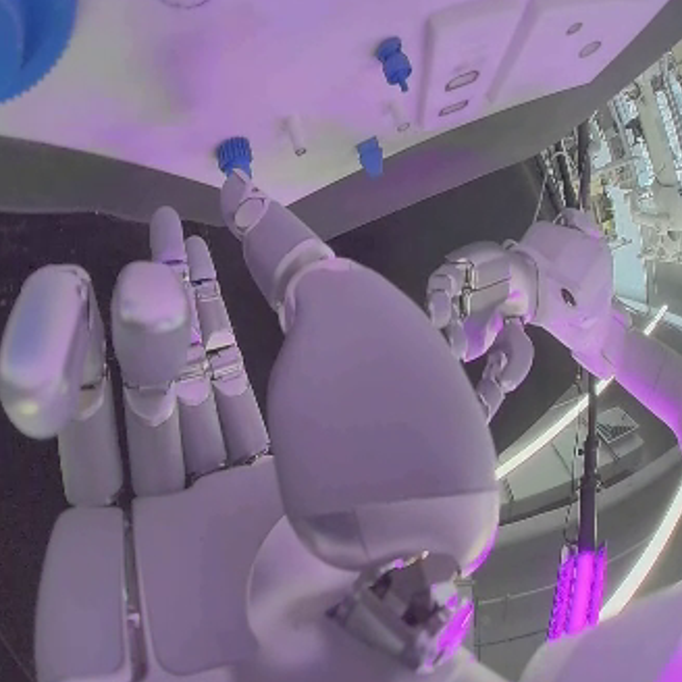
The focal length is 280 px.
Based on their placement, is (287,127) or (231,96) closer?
(231,96)

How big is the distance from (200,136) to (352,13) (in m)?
0.096

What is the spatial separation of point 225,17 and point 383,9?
0.220 feet

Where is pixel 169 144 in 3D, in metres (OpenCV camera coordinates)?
(-0.091, -0.085, 0.117)

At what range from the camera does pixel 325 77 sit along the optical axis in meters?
0.120

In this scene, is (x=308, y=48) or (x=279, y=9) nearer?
(x=279, y=9)

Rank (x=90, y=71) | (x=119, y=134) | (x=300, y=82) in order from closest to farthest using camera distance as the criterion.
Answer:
(x=90, y=71), (x=119, y=134), (x=300, y=82)

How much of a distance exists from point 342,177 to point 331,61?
18.1 centimetres

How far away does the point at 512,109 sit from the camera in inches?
9.13

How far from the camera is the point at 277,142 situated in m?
0.166

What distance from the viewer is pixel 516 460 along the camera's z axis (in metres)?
2.406

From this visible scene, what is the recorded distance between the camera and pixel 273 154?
18.1 centimetres

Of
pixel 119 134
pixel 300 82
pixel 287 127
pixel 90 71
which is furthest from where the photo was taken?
pixel 287 127

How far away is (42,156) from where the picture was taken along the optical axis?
6.7 centimetres

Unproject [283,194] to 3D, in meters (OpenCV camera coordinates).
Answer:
(-0.057, -0.123, 0.274)

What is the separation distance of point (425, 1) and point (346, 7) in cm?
3.9

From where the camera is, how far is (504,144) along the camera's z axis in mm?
369

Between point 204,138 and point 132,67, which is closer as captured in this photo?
point 132,67

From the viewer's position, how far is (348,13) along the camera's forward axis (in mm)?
83

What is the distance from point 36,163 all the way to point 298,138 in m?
0.146

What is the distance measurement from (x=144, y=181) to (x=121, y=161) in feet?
0.110

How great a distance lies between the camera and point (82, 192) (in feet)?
0.364

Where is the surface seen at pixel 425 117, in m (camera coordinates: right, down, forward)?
(0.073, -0.136, 0.191)
